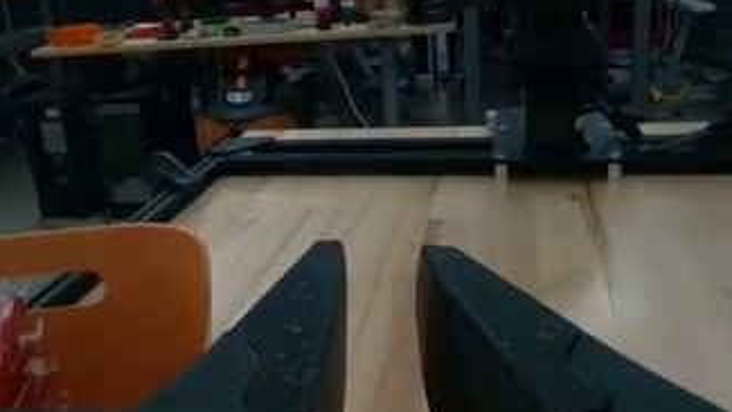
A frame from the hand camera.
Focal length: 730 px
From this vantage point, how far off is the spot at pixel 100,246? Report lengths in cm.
Depth: 37cm.
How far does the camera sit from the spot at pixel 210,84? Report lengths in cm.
Depth: 293cm.
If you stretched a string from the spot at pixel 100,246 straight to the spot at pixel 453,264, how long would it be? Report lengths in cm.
31cm or so.
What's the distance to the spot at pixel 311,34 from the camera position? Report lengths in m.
Somewhere near 2.66m.
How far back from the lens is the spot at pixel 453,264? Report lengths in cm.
About 10cm.
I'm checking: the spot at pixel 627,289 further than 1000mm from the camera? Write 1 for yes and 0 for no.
0
